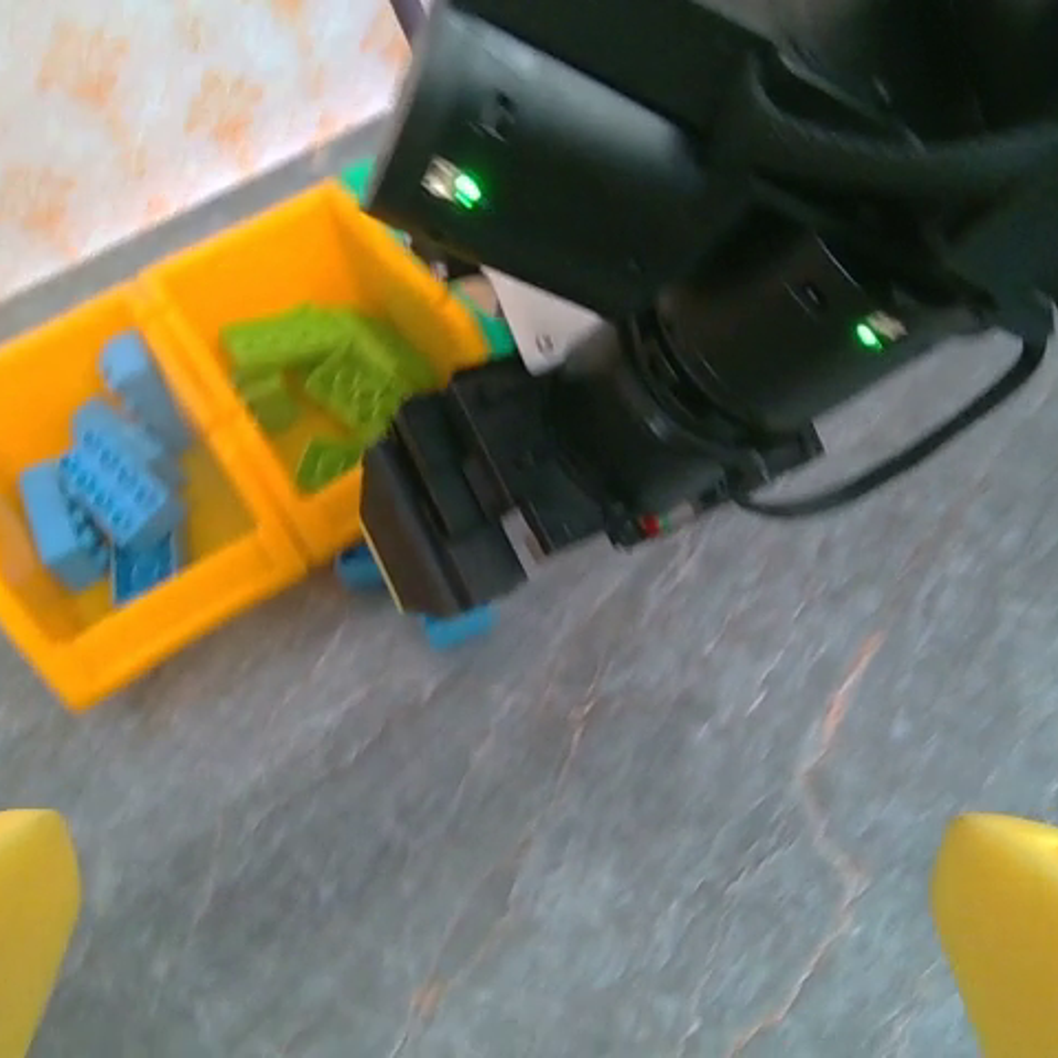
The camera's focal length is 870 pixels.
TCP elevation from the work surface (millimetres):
262
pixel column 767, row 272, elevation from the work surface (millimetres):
235
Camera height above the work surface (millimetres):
359
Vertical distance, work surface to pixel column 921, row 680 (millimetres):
0
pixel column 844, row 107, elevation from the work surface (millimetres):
273
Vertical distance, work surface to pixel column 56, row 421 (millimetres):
33
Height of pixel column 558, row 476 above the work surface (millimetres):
158
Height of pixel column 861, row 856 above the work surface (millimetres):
0
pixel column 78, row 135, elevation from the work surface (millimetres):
63
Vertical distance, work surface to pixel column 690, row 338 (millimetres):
213
